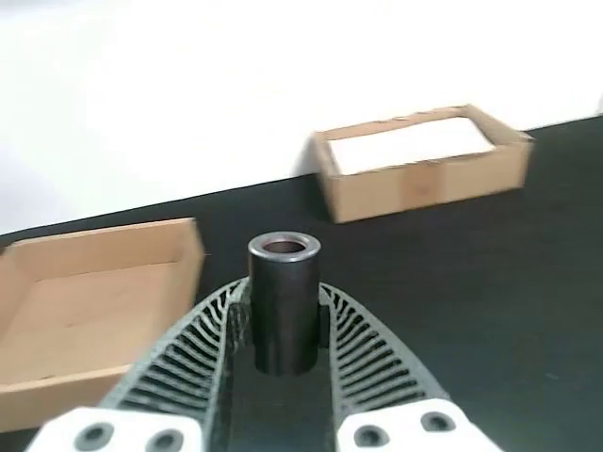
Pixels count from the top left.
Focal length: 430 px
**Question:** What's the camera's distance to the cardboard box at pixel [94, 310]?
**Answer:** Around 0.362 metres.

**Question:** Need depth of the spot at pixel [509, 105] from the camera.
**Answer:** Around 0.499 metres.

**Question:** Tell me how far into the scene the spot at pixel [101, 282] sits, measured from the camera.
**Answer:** Around 0.388 metres.

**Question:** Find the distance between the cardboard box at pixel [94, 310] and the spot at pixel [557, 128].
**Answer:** Around 0.532 metres.

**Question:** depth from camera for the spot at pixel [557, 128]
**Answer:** Around 0.507 metres.

